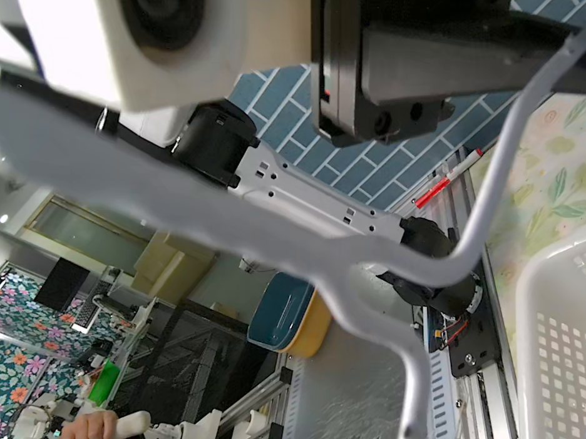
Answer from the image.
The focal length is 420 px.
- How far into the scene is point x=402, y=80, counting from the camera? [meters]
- 0.119 m.
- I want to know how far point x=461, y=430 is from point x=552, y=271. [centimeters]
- 21.9 cm.
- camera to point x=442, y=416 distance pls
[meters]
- 0.484 m.
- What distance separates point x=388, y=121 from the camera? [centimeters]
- 13.5 cm.
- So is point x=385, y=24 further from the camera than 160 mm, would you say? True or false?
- False.
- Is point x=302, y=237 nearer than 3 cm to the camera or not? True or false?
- False.
